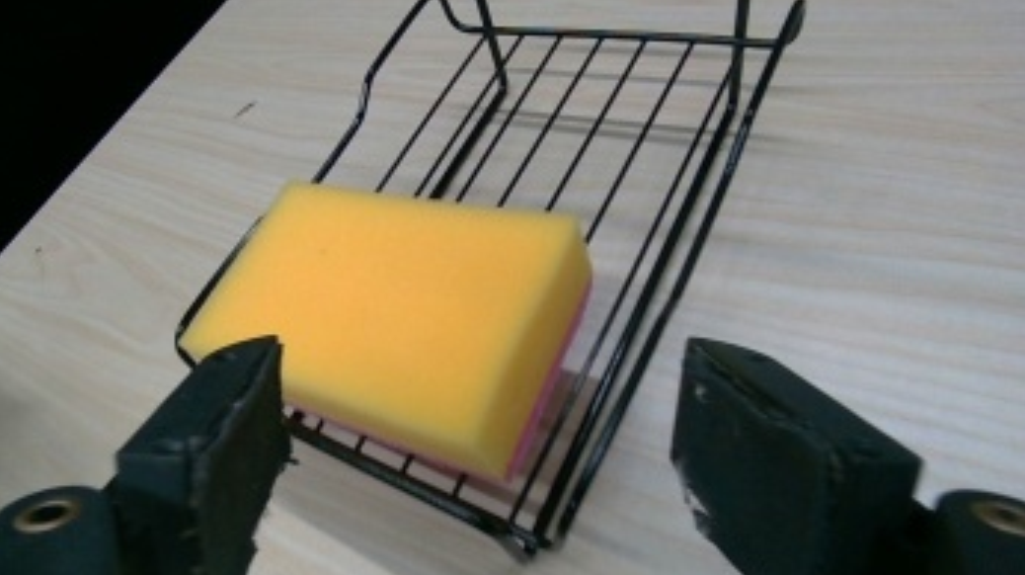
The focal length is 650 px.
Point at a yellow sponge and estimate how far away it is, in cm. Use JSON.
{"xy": [416, 294], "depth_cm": 18.3}
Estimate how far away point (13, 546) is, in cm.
6.0
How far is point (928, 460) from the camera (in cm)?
17.3
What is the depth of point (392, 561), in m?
0.212
